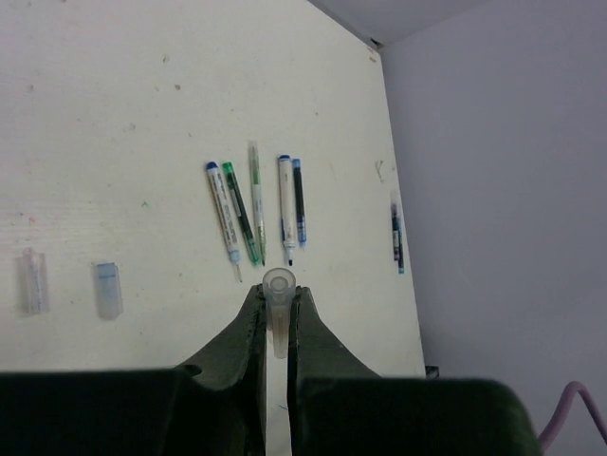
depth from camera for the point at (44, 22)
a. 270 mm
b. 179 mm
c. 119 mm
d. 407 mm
a
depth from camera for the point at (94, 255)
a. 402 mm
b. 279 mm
b
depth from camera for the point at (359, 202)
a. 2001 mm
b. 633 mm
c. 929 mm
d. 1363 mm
b
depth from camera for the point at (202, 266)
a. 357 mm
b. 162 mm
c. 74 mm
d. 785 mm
a
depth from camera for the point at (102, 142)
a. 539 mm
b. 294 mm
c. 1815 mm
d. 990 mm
b
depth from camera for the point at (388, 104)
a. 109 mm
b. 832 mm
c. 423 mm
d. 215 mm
b
